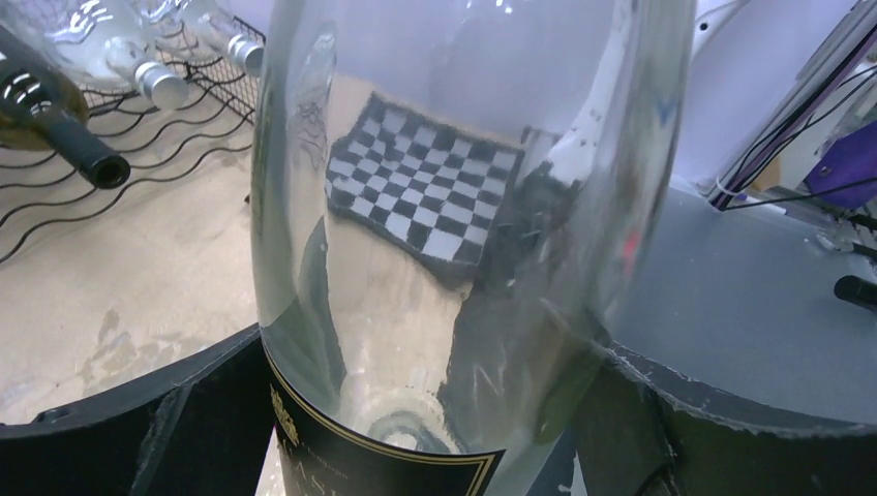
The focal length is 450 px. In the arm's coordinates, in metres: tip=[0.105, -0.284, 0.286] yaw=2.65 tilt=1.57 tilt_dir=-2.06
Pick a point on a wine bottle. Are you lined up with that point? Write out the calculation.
Wine bottle: at (43, 109)
Going straight down, the gripper lands: below the image
Error right in the image ≈ -0.287 m
Error up in the image ≈ 0.230 m
Image right, in the arm's axes = (cos(yaw), sin(yaw)) = (cos(2.65), sin(2.65)) = (-0.882, 0.472)
Image up, in the arm's axes = (-sin(yaw), cos(yaw)) = (-0.472, -0.882)
Move = error right × image right + error up × image up = -0.287 × (-0.882, 0.472) + 0.230 × (-0.472, -0.882) = (0.145, -0.338) m
Target = tip + move = (0.105, -0.284) + (0.145, -0.338) = (0.250, -0.622) m
Distance to move = √(0.145² + (-0.338)²) = 0.368 m
Lined up (within 0.02 m)? 0.368 ≥ 0.02, so no
